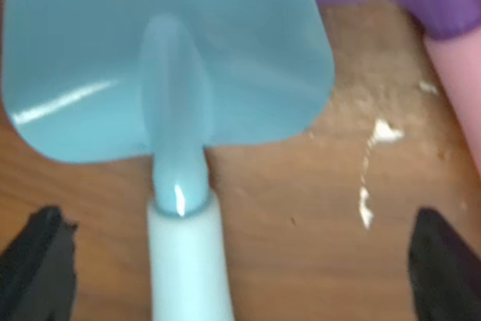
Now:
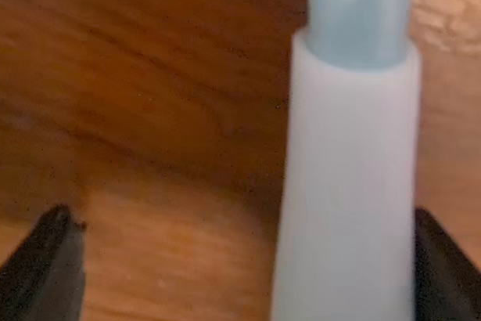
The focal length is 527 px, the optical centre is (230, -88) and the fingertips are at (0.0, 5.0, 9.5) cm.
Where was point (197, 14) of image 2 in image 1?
[95, 189]
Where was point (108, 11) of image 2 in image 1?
[42, 192]
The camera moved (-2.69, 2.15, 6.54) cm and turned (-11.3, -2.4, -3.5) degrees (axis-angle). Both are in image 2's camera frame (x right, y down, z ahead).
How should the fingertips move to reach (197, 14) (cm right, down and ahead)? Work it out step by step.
In image 1: (95, 189)
Lens distortion: small
Corrected for the turn = (95, 189) rotated by (11.3, 2.4, 3.5) degrees = (115, 58)
Shift in x = 115 - 197 = -82 px
Pixels from centre = 115 - 230 = -115 px
Depth = (focal length · move right - pixels from centre · move ahead) / shift = (527 · (-2.69) - (-115) · 6.54) / (-82) = (-1417.63 - (-752.1)) / (-82) = -665.53 / (-82) = 8.1 cm
Right of the camera = (x - centre x) · depth / focal length = (197 - 230) · 8.1 / 527 = -0.5 cm
Down from the camera = (y - centre y) · depth / focal length = (14 - (-88)) · 8.1 / 527 = 1.6 cm
Offset = (right, down, depth) - fingertips = (-0.5, 1.6, 8.1) - (0.0, 5.0, 9.5) = (-0.5, -3.4, -1.4) cm
Would the fingertips close on that exact spot? no
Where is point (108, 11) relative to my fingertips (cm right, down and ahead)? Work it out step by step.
In image 1: (42, 192)
Lens distortion: small, but non-square pixels can throw off triangulation
Depth by eye ≈ 8.2 cm
Right of the camera = (x - centre x) · depth / focal length = (108 - 230) · 8.2 / 527 = -1.9 cm
Down from the camera = (y - centre y) · depth / focal length = (11 - (-88)) · 8.2 / 527 = 1.5 cm
Offset = (right, down, depth) - fingertips = (-1.9, 1.5, 8.2) - (0.0, 5.0, 9.5) = (-1.9, -3.5, -1.3) cm
Would the fingertips close on that exact spot? no
